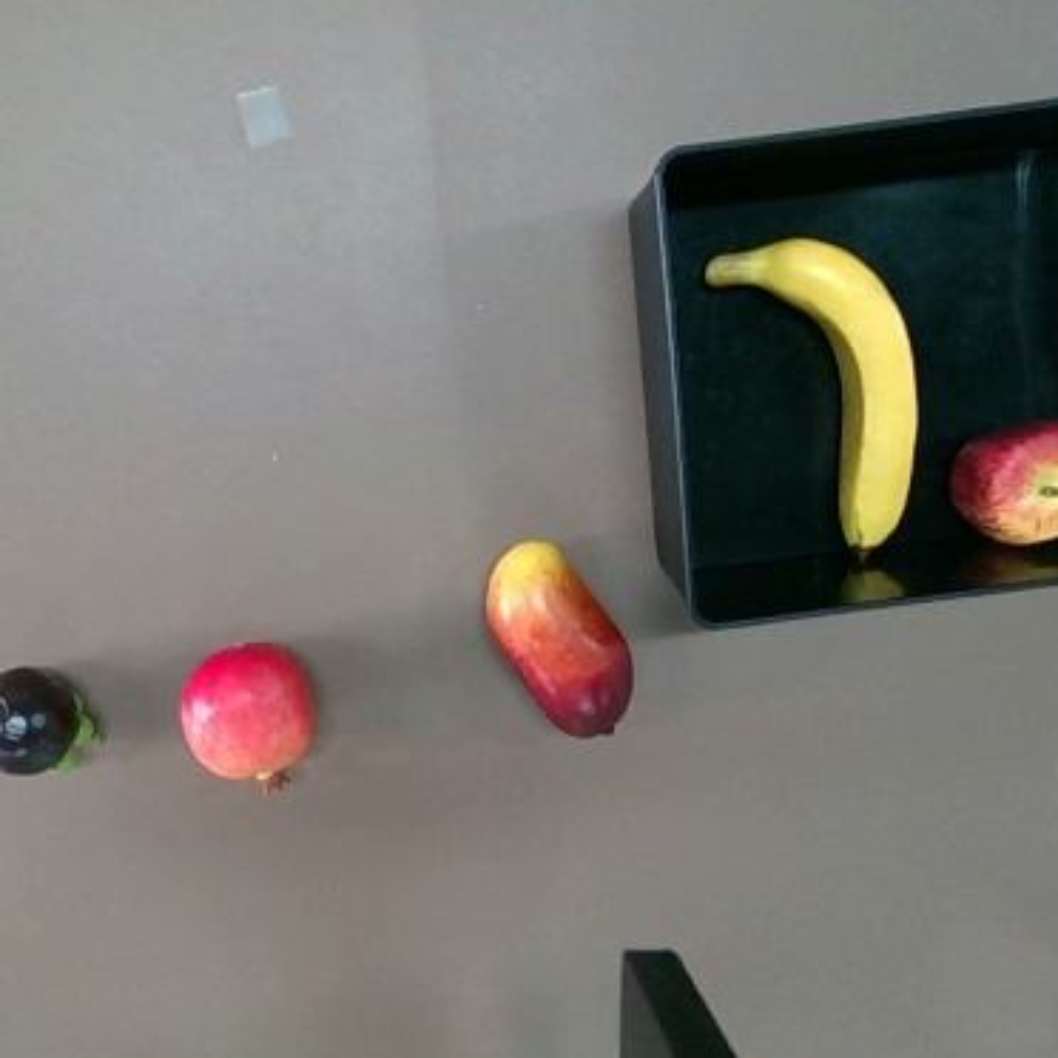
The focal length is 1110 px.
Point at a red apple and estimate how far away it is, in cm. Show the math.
Location: (1025, 479)
Edges: (1026, 422), (1026, 544)
Span in pixels = 544 - 422 = 122 px
Physical span ≈ 6.7 cm
Depth = focal length · physical span / span in pixels = 1110 · 6.7 / 122 = 61.0 cm
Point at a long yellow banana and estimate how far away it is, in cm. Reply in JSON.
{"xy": [823, 280], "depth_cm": 59.6}
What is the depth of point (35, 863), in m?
0.696
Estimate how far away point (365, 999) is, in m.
0.717
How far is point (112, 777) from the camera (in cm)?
68.6
